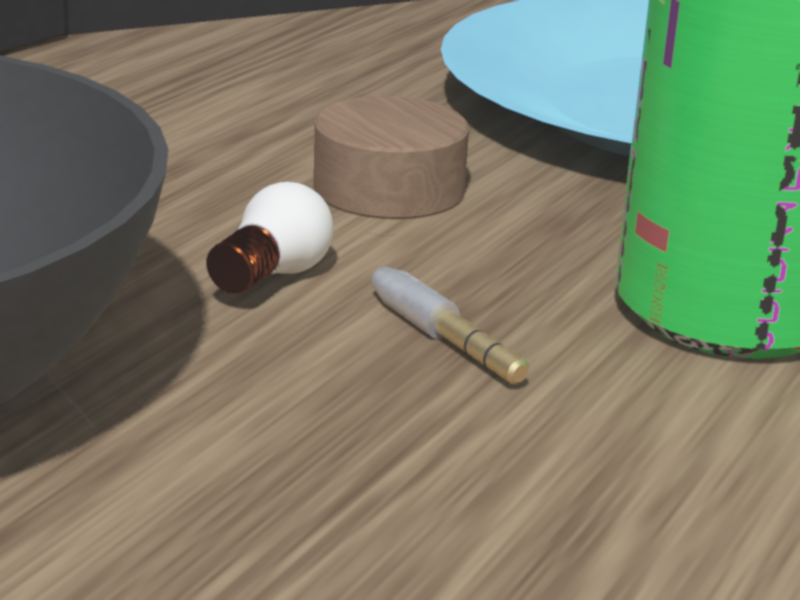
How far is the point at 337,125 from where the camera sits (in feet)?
1.455

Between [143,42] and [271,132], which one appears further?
[143,42]

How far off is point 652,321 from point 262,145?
16.1 cm

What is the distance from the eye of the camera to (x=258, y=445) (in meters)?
0.330

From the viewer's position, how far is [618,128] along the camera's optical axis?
0.502 m

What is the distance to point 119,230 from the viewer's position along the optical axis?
298mm

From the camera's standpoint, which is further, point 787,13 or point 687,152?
point 687,152

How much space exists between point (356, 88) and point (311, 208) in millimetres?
154

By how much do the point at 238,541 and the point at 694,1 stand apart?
15.4cm

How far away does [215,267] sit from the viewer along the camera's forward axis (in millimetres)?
380

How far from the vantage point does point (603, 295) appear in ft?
1.317

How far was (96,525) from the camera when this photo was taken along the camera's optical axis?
301 mm

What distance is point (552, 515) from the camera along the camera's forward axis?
12.25 inches

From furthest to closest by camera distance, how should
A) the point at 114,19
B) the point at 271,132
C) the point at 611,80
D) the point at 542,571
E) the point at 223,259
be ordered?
the point at 114,19 > the point at 611,80 > the point at 271,132 > the point at 223,259 > the point at 542,571

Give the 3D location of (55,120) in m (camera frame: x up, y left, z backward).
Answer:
(0.044, 0.084, -0.377)

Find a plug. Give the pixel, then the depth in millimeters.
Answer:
(445, 322), 369 millimeters

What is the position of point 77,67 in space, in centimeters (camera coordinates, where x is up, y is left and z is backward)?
(8.2, 11.4, -54.5)

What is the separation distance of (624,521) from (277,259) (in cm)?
12.0
